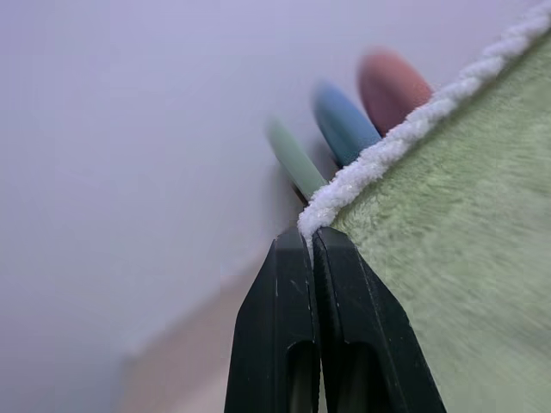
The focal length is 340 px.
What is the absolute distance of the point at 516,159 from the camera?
10.9 cm

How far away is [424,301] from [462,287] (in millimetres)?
12

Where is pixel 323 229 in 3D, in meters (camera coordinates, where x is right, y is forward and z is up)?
(0.012, 0.088, -0.006)

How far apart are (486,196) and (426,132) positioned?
0.094ft

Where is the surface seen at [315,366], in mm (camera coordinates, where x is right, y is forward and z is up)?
(7, 62, -29)

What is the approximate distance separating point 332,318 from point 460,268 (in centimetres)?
5.8

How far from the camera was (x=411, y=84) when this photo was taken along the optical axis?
37.7cm

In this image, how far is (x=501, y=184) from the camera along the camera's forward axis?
0.109 metres

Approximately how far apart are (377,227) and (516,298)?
4.5cm

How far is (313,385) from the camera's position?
6.2cm

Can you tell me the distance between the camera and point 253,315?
0.214 ft

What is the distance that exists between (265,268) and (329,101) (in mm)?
368

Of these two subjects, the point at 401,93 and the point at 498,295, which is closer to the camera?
the point at 498,295

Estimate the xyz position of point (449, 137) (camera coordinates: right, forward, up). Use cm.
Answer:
(5.6, 10.8, 2.3)

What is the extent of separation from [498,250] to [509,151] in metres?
0.033

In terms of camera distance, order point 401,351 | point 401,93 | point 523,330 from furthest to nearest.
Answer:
1. point 401,93
2. point 523,330
3. point 401,351

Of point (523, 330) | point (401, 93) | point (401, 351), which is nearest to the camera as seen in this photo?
point (401, 351)

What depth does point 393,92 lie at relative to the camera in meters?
0.398

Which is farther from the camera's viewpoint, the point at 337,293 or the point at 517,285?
the point at 517,285

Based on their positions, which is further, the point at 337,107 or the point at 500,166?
the point at 337,107

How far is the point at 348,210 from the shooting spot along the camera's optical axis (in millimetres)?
98

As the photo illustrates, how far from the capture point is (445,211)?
0.106 metres

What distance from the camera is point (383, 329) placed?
6.2cm
